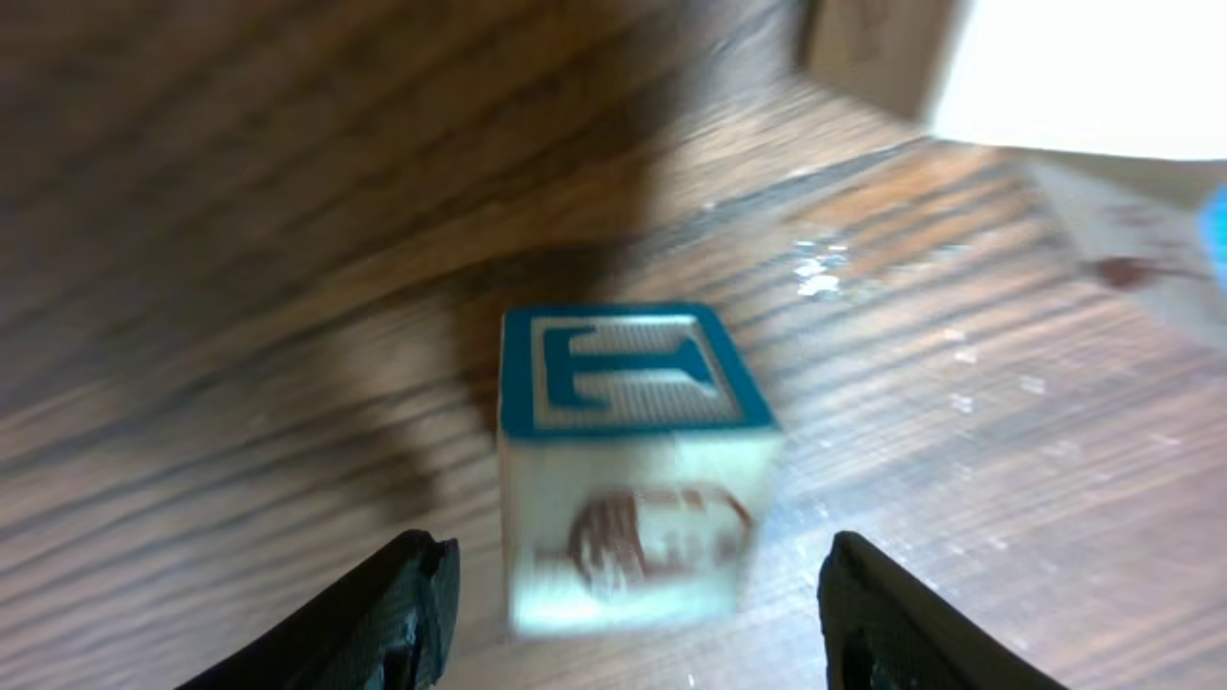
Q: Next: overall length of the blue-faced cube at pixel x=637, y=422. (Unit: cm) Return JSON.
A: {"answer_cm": 4.2}
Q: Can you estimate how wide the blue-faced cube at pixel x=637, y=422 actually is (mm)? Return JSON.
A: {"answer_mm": 28}
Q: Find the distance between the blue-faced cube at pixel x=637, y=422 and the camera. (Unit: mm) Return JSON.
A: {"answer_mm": 67}
